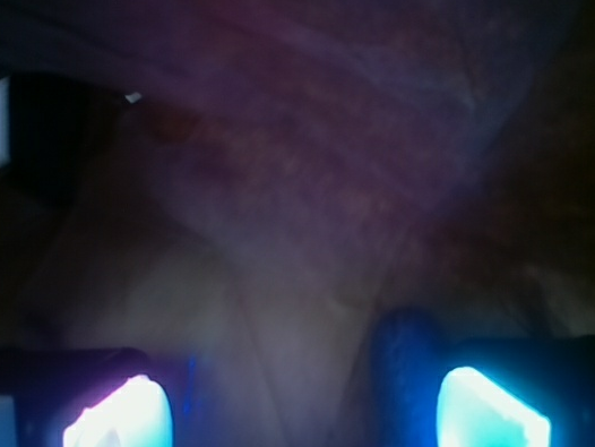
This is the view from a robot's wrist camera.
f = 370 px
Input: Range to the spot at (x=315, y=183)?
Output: 8.7 cm
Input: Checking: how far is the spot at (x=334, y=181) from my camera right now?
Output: 8.7 cm
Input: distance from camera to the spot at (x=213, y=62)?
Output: 8.6 cm
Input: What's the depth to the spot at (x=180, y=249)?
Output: 8.5 cm
